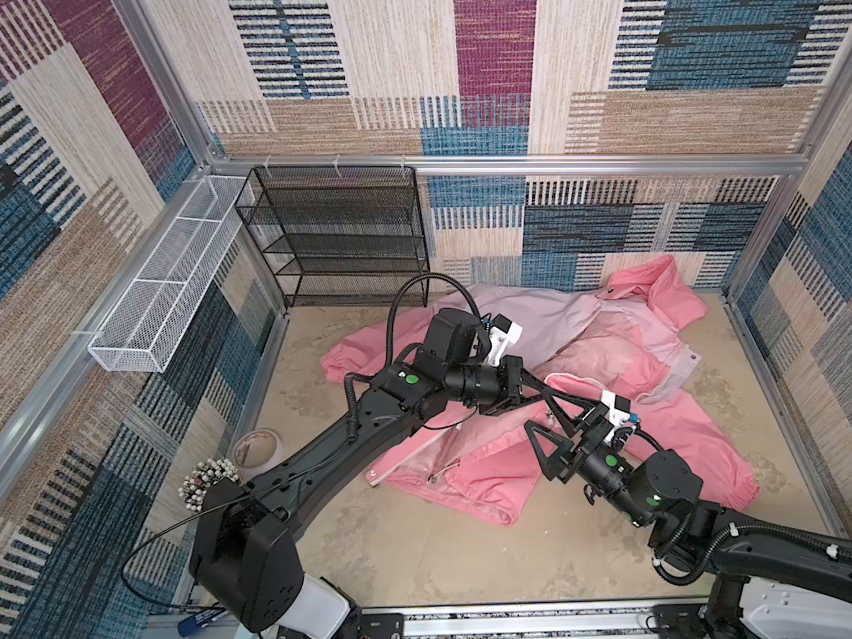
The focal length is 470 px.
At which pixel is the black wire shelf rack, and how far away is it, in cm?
(330, 234), 111.9 cm
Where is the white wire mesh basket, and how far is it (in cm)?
(142, 330), 71.4 cm
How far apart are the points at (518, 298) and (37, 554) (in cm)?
93.4
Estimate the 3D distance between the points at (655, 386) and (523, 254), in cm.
44.5
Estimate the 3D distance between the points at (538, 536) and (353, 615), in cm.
33.5
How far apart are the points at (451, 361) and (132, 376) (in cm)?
53.8
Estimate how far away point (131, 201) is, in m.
0.762
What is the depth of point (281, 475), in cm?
46.1
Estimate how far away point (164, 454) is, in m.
0.821
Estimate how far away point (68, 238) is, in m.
0.641
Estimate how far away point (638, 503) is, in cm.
56.9
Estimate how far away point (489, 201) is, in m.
1.059
